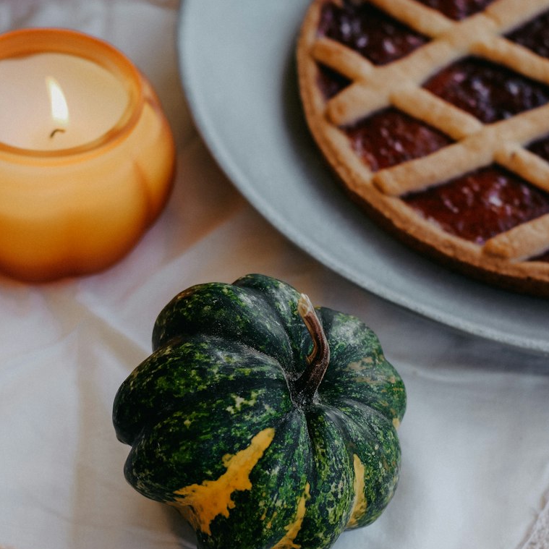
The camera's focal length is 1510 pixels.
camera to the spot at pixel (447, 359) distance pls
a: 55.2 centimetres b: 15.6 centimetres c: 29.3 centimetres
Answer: a
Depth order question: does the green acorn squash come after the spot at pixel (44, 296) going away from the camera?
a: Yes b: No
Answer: b
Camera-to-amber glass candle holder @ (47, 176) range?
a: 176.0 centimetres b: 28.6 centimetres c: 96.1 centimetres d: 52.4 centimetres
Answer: d
